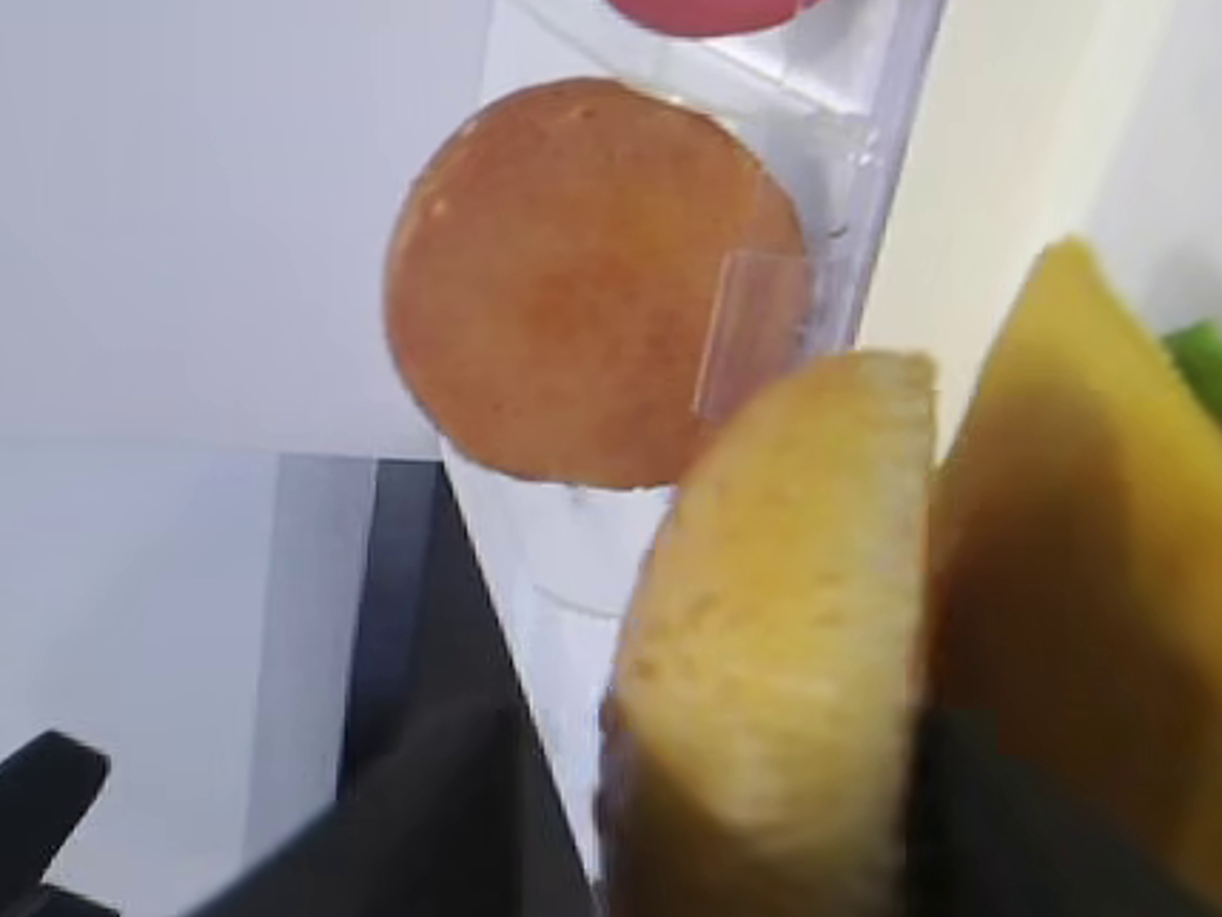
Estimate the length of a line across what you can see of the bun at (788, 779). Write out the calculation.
Physical span ≈ 2.6 cm
Edges: (603, 775), (905, 783)
Span in the image = √((905 − 603)² + (783 − 775)²) = 302 px
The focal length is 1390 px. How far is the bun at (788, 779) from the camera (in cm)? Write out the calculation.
Depth = focal length × physical span ÷ span in the image = 1390 × 2.6 ÷ 302 = 12.0 cm
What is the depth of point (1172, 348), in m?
0.163
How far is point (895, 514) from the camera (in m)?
0.121
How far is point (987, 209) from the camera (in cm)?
24.9
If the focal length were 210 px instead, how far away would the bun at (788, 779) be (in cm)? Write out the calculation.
Depth = focal length × physical span ÷ span in the image = 210 × 2.6 ÷ 302 = 1.8 cm
